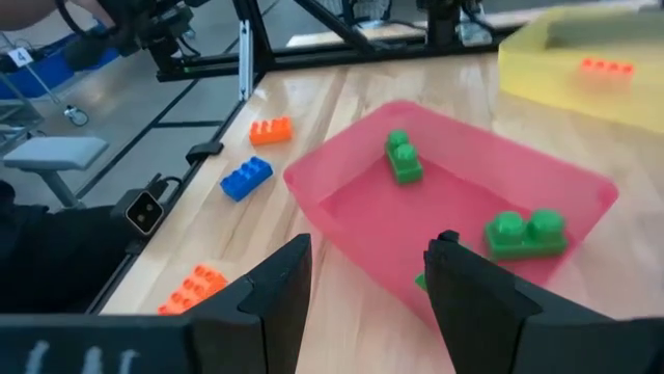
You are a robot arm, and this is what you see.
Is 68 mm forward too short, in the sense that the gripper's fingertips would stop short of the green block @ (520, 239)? Yep
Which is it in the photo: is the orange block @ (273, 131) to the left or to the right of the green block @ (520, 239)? Left
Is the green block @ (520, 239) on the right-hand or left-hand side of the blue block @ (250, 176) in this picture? Right
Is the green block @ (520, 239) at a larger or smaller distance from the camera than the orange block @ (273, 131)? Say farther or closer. Closer
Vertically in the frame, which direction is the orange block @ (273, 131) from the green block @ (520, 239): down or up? Up
